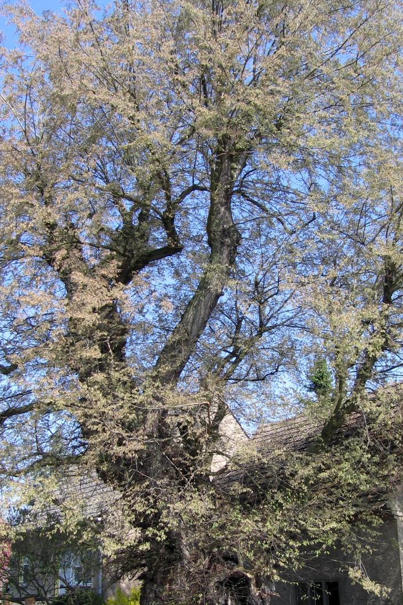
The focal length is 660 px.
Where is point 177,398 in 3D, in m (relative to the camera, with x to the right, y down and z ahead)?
(-0.37, 1.46, 10.11)

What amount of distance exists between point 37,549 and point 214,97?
1097cm

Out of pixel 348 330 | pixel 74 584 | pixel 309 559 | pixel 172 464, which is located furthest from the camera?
pixel 74 584

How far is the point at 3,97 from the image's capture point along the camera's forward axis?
1183 cm

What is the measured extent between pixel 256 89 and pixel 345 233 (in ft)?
10.1

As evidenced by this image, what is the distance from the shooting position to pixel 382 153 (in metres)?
11.2

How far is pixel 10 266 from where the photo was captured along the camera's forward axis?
39.6 feet

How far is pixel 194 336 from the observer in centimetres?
1223

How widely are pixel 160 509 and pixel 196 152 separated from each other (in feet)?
21.6

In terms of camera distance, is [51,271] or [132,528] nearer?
[132,528]

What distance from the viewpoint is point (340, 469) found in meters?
10.2

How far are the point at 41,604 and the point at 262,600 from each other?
9566mm

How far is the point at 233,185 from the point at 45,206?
359 cm

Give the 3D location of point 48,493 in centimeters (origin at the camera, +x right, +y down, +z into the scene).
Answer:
(-218, 272, 936)

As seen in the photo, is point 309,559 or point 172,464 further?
point 309,559

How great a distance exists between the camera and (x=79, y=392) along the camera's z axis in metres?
9.57

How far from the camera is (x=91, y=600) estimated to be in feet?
51.5

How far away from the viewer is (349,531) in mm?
10859

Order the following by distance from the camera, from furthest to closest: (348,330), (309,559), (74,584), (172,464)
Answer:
(74,584) → (309,559) → (172,464) → (348,330)

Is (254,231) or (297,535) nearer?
(297,535)

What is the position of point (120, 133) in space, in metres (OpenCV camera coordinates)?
(-1.48, -3.09, 12.25)

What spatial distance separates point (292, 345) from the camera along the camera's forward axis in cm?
1266

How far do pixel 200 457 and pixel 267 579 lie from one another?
267 cm
